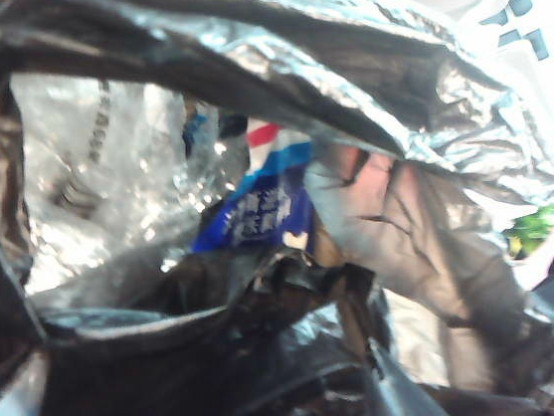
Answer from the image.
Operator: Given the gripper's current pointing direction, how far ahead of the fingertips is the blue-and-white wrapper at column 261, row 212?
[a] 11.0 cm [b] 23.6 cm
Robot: a
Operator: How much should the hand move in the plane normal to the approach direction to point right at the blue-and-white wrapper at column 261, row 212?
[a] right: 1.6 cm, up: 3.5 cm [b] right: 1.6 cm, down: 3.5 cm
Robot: b
